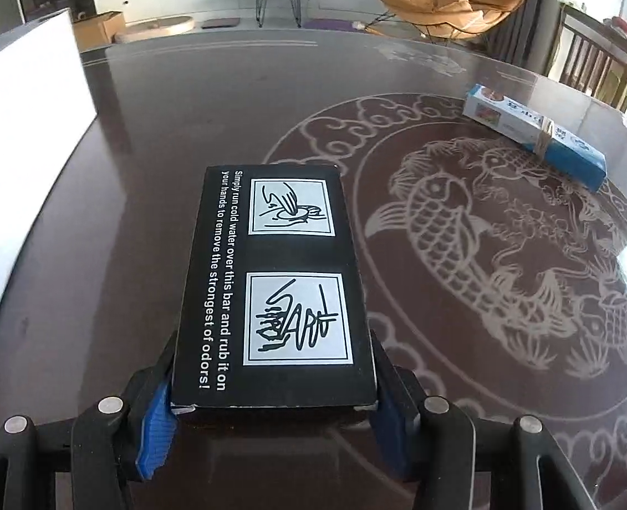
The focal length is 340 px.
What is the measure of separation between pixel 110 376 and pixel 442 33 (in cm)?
190.0

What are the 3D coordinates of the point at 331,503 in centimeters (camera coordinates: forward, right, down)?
(9.3, 0.9, 8.2)

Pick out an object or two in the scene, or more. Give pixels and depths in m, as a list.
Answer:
- table (168, 134): 0.211 m

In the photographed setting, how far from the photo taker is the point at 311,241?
0.115 metres

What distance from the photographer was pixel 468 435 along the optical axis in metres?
0.064

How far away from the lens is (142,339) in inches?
4.81

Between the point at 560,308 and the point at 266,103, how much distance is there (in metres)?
0.240

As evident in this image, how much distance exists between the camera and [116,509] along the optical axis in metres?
0.039

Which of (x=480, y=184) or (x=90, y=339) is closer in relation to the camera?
(x=90, y=339)

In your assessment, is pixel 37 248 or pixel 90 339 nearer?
pixel 90 339

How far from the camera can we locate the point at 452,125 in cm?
24.5

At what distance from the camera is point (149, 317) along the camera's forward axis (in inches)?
5.06

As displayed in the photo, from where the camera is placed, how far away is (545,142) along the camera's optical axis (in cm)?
22.0

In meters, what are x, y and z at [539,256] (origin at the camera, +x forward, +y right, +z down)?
(0.167, 0.132, 0.001)

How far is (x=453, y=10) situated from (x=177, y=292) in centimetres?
180.7

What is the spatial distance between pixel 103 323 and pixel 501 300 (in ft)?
0.598

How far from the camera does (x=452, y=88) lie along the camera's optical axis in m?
0.297

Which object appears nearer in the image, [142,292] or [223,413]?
[223,413]
